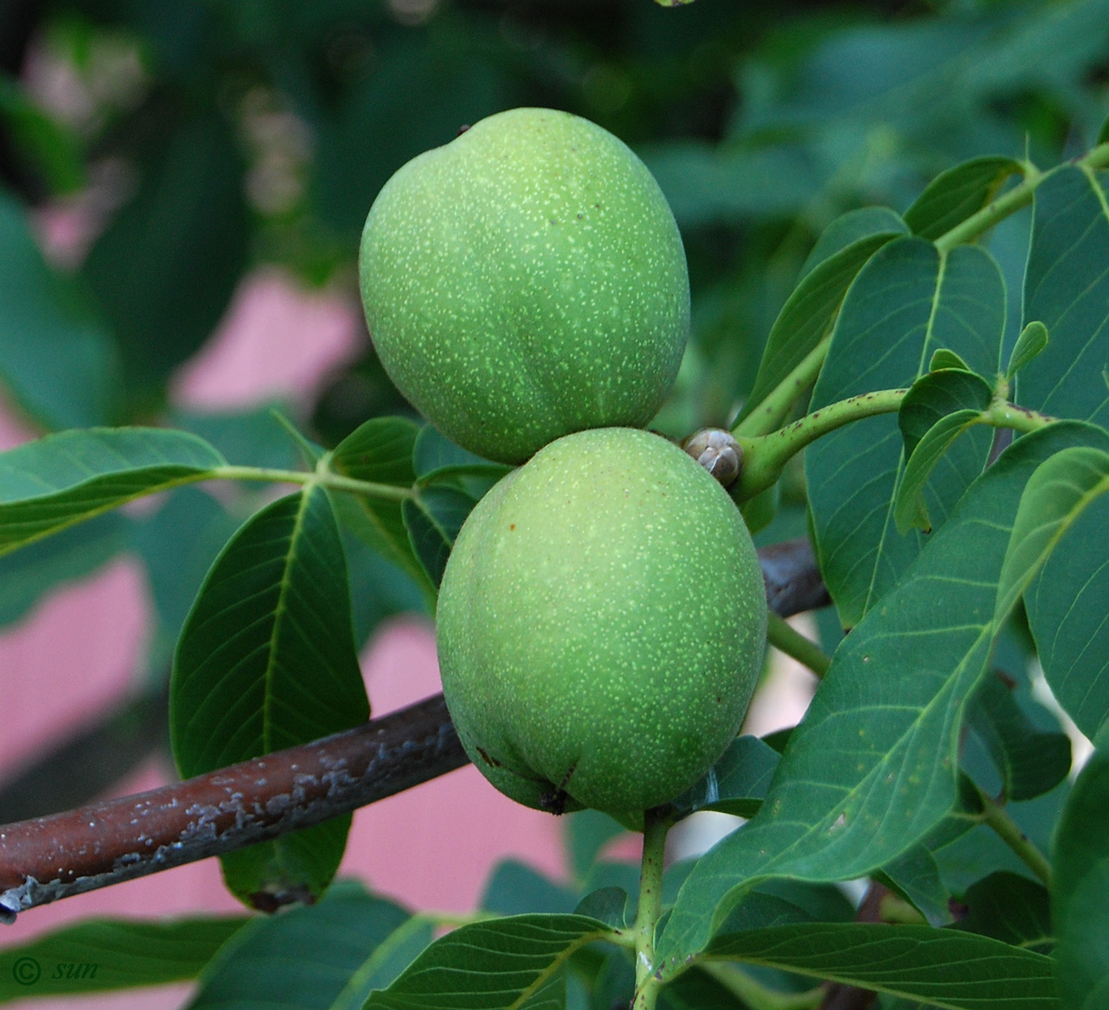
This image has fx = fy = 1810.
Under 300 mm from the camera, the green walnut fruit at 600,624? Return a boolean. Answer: True
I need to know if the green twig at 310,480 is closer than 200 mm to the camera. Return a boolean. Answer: False
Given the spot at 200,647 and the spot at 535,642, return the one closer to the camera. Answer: spot at 535,642
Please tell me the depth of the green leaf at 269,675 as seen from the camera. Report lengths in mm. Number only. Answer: 284
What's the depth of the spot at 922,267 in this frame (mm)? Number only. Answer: 273
